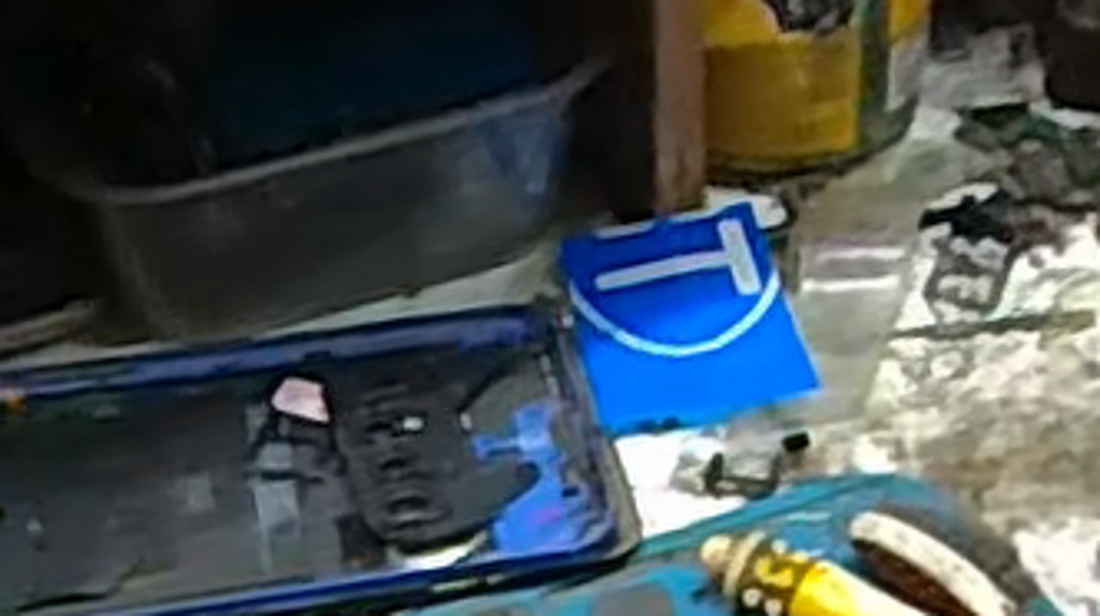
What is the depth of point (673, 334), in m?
0.388
